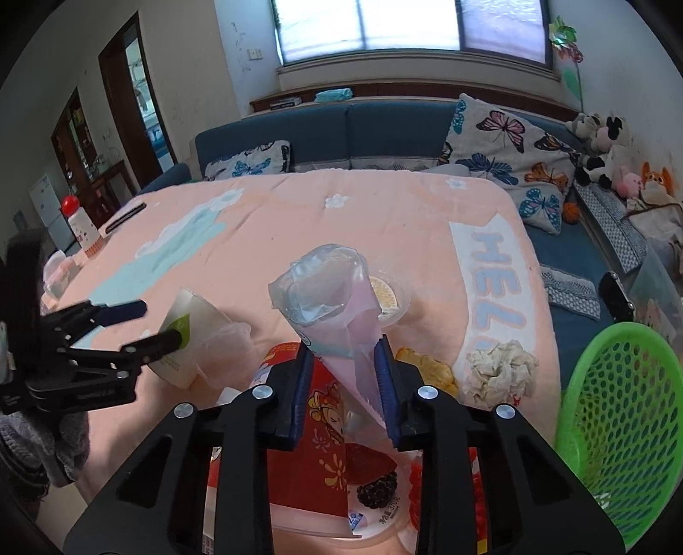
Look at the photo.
### Could you figure out which of the spot at pixel (296, 491) and the spot at pixel (340, 216) is farther away?
the spot at pixel (340, 216)

### Of the spot at pixel (473, 118) and the spot at pixel (426, 431), which is a longer way from the camera?
the spot at pixel (473, 118)

### Can you measure the spot at pixel (320, 375) to the spot at pixel (348, 183), in centimeters?
38.6 centimeters

### Which is nearest the camera out of the spot at pixel (320, 375) and the spot at pixel (476, 281)?
the spot at pixel (320, 375)

### If you stretched a string from the spot at pixel (296, 491) straight to the spot at pixel (340, 216), how long would it be, in centimeters?
34.6 centimeters

### how far is it the spot at pixel (426, 431) to the spot at pixel (473, 118)
(Unit: centimeters)
111.9 centimeters

